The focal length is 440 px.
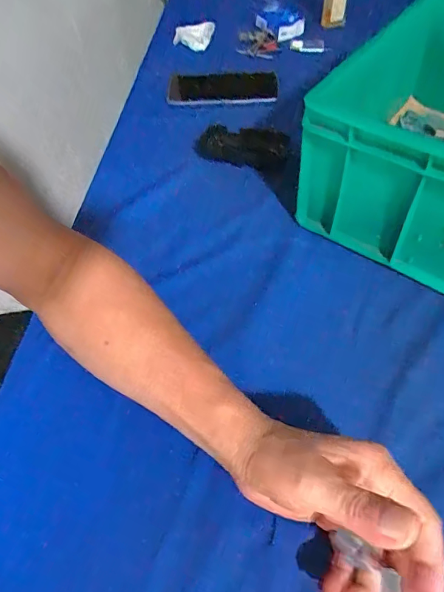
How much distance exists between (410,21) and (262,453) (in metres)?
0.63

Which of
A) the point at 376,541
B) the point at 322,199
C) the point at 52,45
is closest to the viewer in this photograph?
the point at 376,541

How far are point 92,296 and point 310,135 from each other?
0.774 ft

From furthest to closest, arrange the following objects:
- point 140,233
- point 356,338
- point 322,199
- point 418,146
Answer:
point 140,233, point 356,338, point 322,199, point 418,146

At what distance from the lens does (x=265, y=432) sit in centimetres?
29.1

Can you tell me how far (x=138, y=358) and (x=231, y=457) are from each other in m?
0.10

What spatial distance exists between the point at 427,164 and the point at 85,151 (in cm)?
95.1

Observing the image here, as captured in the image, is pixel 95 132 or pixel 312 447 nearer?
pixel 312 447

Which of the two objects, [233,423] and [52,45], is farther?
[52,45]

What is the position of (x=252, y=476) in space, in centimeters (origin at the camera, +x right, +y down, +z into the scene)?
(1.9, 11.5, 28.2)

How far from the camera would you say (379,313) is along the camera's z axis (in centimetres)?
48.5

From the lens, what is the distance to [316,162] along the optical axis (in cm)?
41.9

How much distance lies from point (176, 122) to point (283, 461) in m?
0.48

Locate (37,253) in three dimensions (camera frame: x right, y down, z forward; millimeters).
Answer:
(-150, -35, 359)

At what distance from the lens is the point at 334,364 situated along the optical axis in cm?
53.9

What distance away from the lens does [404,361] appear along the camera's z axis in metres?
0.49

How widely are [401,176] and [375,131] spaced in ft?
0.15

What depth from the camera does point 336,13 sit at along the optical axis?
2.516ft

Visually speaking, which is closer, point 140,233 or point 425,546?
point 425,546

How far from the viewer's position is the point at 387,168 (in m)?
0.37

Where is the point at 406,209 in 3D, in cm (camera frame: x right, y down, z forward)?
(16.4, -7.7, 39.5)

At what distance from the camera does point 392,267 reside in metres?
0.45

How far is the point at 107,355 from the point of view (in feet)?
1.15
